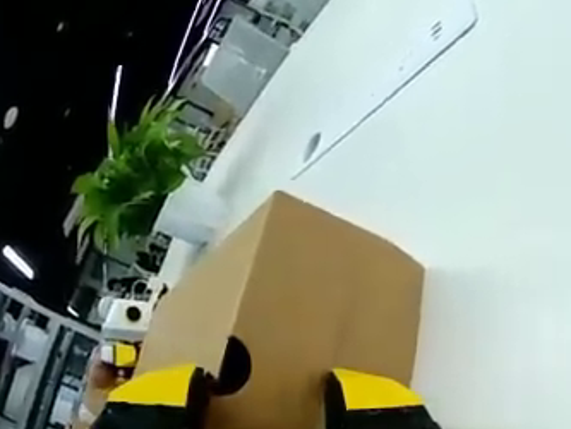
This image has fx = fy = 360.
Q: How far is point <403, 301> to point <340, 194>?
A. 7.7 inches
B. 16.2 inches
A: A
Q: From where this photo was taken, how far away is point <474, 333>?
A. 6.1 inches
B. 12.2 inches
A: A
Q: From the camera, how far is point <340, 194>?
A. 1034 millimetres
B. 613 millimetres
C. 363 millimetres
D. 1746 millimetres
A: C
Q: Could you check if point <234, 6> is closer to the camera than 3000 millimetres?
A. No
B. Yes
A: A
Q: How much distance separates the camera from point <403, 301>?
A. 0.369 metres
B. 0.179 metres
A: B
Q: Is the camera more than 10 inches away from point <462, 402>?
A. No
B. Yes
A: A
